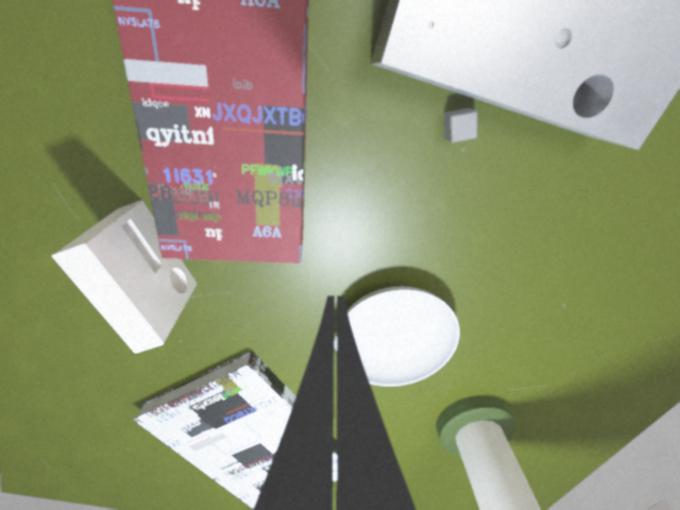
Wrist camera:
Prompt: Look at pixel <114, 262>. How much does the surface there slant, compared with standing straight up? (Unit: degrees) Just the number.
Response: 0

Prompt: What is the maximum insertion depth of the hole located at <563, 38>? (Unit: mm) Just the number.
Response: 4

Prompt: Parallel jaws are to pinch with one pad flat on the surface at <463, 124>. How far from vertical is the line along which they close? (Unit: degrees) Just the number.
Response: 0

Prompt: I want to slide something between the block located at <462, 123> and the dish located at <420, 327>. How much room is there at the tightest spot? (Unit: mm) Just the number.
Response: 125

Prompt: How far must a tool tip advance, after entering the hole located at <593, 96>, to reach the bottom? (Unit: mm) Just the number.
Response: 29

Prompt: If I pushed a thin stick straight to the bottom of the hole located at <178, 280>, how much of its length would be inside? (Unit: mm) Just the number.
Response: 5

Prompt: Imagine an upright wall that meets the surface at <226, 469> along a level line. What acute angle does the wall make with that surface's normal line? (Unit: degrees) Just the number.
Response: 0

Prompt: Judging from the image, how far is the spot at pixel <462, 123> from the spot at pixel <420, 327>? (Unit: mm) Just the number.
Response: 195

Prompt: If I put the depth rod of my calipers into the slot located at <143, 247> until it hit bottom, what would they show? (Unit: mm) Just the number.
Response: 5

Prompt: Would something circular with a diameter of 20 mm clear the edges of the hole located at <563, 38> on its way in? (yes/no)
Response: No.

